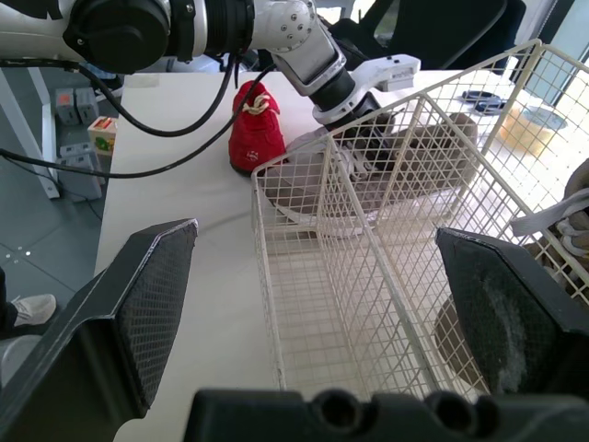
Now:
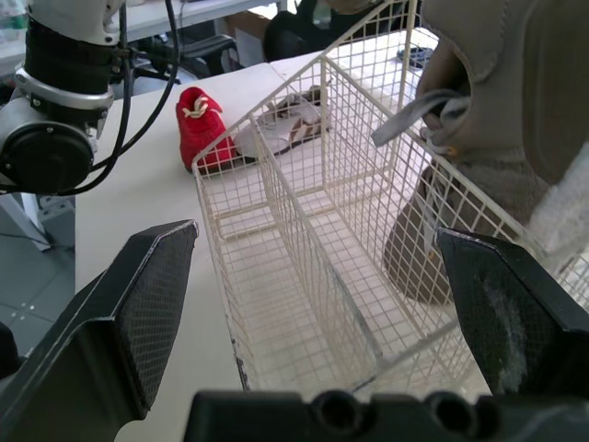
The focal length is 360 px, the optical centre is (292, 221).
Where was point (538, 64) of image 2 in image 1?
out of view
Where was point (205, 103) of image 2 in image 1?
[266, 102]
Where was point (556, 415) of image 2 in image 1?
on the gripper
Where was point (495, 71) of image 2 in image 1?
out of view
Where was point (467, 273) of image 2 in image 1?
on the gripper
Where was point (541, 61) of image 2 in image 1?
out of view
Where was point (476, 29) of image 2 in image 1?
out of view
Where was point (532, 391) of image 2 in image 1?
on the gripper
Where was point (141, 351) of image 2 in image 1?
on the gripper
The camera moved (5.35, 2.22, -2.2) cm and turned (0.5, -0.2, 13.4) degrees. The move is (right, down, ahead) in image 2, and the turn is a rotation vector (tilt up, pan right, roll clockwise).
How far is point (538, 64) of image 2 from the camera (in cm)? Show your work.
Same point in image 1: out of view, so can't triangulate
Depth by eye: about 11.6 cm
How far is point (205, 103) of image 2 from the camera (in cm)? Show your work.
Same point in image 1: (266, 102)
Lens distortion: small
Without the rotation = (266, 102) rotated by (-0.5, 0.2, -13.4) degrees = (241, 115)
Shift in x = 241 - 205 = 36 px
Pixels from centre = 241 - 292 = -51 px
Depth = (focal length * move right - pixels from centre * move ahead) / shift = (360 * 5.35 - (-51) * (-2.2)) / 36 = (1926 - 112.2) / 36 = 1813.8 / 36 = 50.4 cm
